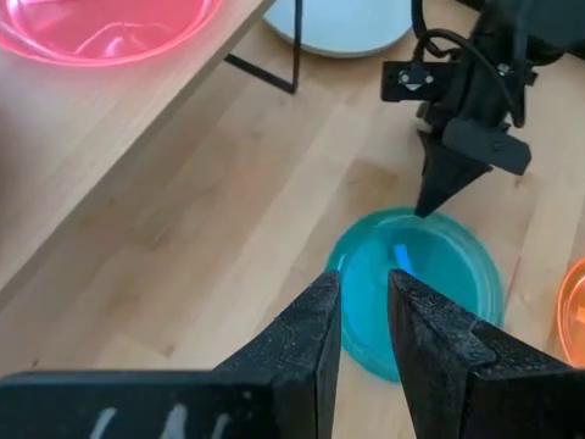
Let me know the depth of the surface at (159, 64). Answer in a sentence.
The camera is separated from the surface at (159, 64) by 0.251m.
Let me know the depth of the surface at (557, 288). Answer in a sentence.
The camera is separated from the surface at (557, 288) by 0.349m.
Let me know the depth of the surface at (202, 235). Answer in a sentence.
The camera is separated from the surface at (202, 235) by 0.364m.
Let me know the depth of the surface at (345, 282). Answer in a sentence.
The camera is separated from the surface at (345, 282) by 0.347m.
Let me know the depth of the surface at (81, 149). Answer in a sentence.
The camera is separated from the surface at (81, 149) by 0.226m.
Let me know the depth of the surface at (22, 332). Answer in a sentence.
The camera is separated from the surface at (22, 332) by 0.329m.
